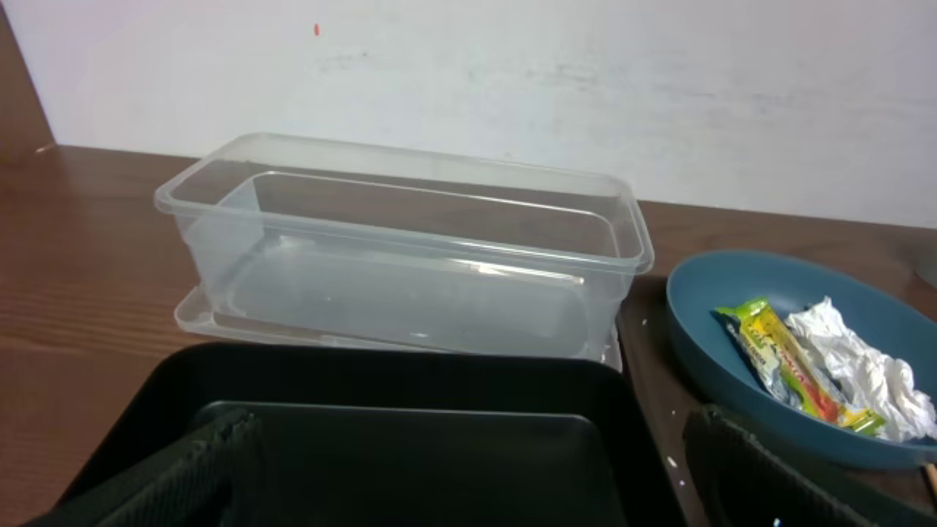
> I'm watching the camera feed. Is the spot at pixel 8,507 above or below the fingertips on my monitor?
below
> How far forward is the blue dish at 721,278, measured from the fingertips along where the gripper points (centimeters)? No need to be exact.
29
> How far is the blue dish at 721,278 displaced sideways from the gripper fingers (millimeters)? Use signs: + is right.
212
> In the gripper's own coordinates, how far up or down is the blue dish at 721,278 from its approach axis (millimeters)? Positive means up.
-116
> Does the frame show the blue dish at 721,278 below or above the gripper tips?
above
